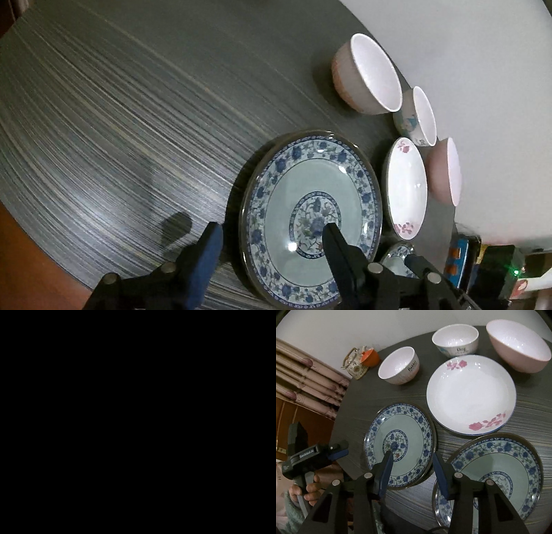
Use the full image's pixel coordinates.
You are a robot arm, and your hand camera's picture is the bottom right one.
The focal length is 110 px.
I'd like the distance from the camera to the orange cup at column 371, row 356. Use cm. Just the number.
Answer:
37.4
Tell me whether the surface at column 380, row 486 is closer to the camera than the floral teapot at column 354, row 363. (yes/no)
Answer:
yes
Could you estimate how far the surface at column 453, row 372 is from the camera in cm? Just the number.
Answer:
20.8
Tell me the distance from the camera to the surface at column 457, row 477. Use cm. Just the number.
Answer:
7.1
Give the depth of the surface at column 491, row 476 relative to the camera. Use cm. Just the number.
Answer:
12.5
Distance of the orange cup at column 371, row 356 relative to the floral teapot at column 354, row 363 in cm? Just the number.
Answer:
10.2
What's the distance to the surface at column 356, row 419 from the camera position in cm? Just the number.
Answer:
36.9
